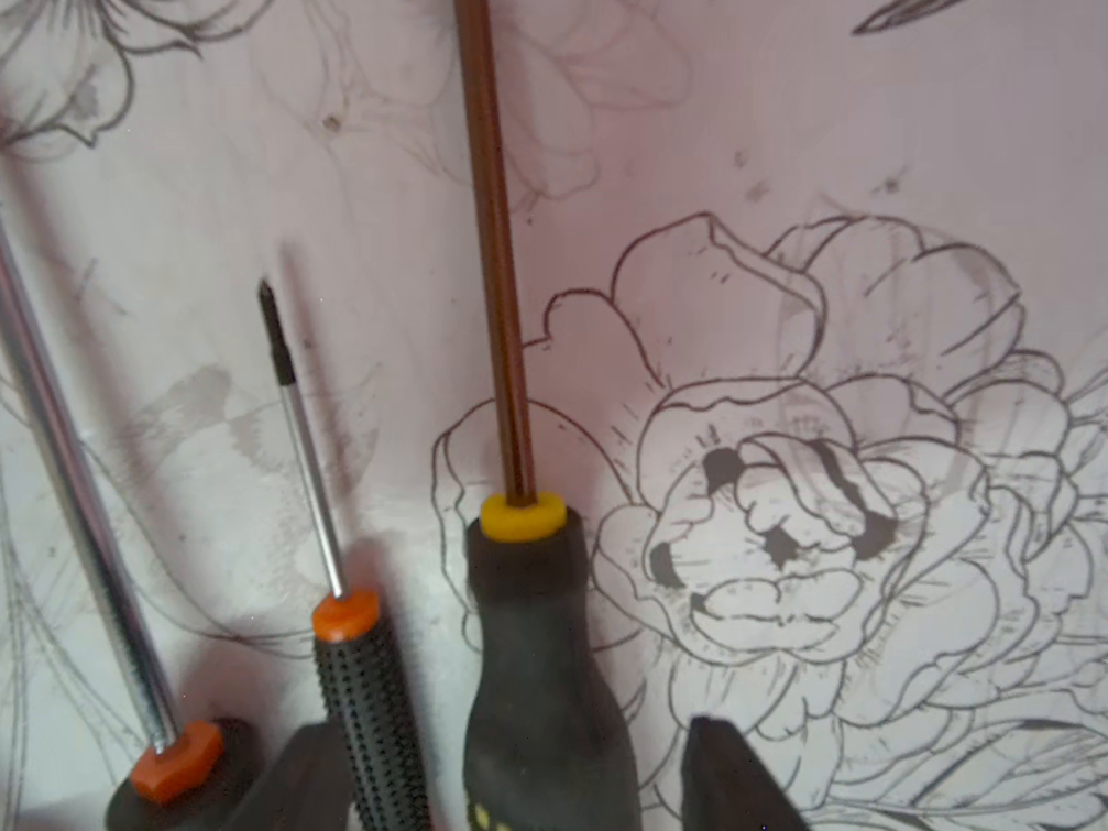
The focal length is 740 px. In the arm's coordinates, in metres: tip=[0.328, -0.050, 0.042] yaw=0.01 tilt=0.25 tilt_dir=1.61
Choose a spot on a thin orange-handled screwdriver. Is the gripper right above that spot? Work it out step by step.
Thin orange-handled screwdriver: pixel (380, 728)
Going straight down, the gripper lands at: (519, 688)
Error right in the image ≈ -0.023 m
Error up in the image ≈ -0.015 m
Image right, in the arm's axes = (cos(yaw), sin(yaw)) = (cos(0.01), sin(0.01)) = (1.000, 0.010)
Image up, in the arm's axes = (-sin(yaw), cos(yaw)) = (-0.010, 1.000)
Move = error right × image right + error up × image up = -0.023 × (1.000, 0.010) + (-0.015) × (-0.010, 1.000) = (-0.023, -0.015) m
Target = tip + move = (0.328, -0.050) + (-0.023, -0.015) = (0.305, -0.065) m
Distance to move = √((-0.023)² + (-0.015)²) = 0.027 m
Lined up (within 0.02 m)? 0.027 ≥ 0.02, so no
